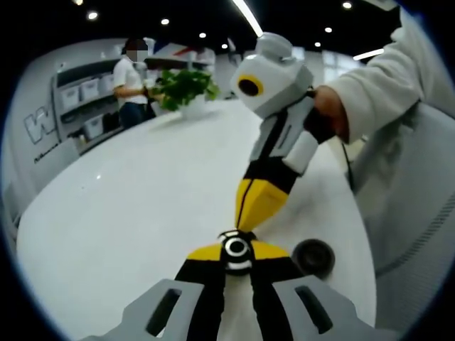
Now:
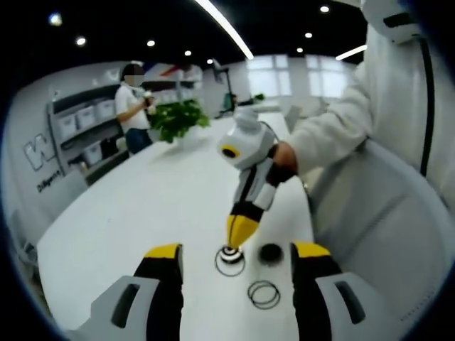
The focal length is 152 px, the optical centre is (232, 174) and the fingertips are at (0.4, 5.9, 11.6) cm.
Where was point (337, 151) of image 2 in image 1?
[391, 106]
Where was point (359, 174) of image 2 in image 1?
[412, 147]
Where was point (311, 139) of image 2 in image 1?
[359, 86]
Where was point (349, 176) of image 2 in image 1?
[398, 152]
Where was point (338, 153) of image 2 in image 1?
[392, 108]
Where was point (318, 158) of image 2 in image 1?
[371, 111]
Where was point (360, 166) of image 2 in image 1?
[414, 136]
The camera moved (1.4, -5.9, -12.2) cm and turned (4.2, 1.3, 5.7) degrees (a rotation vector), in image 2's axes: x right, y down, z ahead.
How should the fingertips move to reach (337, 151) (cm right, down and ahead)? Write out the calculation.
In image 1: (391, 106)
Lens distortion: too large to triangulate
Depth: about 23.5 cm
Right of the camera: about 19.8 cm
Down from the camera: about -4.3 cm
Offset = (right, down, depth) - fingertips = (19.8, -4.3, 23.5) - (0.4, 5.9, 11.6) = (19.4, -10.2, 11.9) cm
Between the fingers? no
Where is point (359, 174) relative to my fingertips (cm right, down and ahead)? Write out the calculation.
In image 1: (412, 147)
Lens distortion: too large to triangulate
Depth: about 20.9 cm
Right of the camera: about 23.6 cm
Down from the camera: about 0.0 cm
Offset = (right, down, depth) - fingertips = (23.6, 0.0, 20.9) - (0.4, 5.9, 11.6) = (23.2, -5.9, 9.3) cm
Between the fingers? no
